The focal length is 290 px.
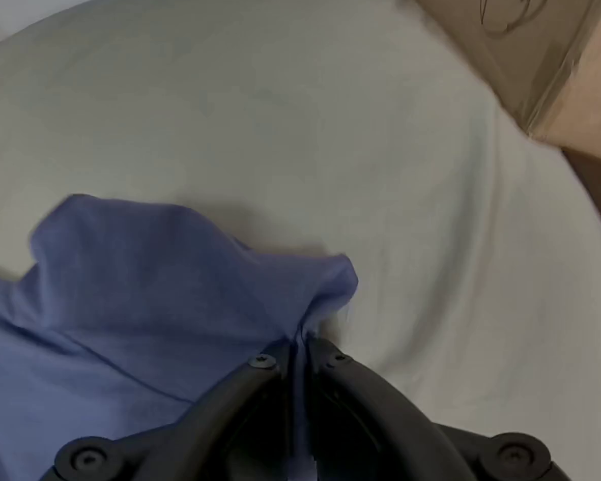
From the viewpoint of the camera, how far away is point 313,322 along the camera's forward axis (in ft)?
0.395

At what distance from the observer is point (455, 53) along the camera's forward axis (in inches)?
11.99

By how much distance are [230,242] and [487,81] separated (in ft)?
1.199

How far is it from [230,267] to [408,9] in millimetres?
550

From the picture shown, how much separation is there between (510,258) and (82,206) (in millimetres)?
275

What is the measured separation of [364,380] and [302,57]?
28.4 cm

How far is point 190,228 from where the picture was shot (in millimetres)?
143

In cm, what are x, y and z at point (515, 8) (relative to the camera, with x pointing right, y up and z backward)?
(25.3, 26.5, -19.7)

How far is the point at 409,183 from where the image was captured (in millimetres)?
181

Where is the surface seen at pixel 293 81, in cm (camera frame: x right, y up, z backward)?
(-0.6, 13.9, -22.9)

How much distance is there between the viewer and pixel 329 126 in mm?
202

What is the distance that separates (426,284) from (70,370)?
0.663ft

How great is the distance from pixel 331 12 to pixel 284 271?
39.6 centimetres

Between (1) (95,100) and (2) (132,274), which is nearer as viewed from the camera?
(2) (132,274)

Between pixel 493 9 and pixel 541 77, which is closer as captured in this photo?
pixel 541 77

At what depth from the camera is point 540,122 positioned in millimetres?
217

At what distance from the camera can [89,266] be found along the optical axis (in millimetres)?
138

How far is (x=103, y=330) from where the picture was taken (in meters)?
0.128

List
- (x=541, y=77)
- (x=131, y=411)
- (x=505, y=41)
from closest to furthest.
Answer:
(x=131, y=411) < (x=541, y=77) < (x=505, y=41)

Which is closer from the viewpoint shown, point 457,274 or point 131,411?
point 131,411

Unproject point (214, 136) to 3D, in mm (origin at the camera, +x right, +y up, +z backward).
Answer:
(-62, 73, -191)

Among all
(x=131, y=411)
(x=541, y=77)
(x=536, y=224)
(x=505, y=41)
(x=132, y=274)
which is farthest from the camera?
(x=505, y=41)

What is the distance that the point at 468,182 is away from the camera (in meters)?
0.186
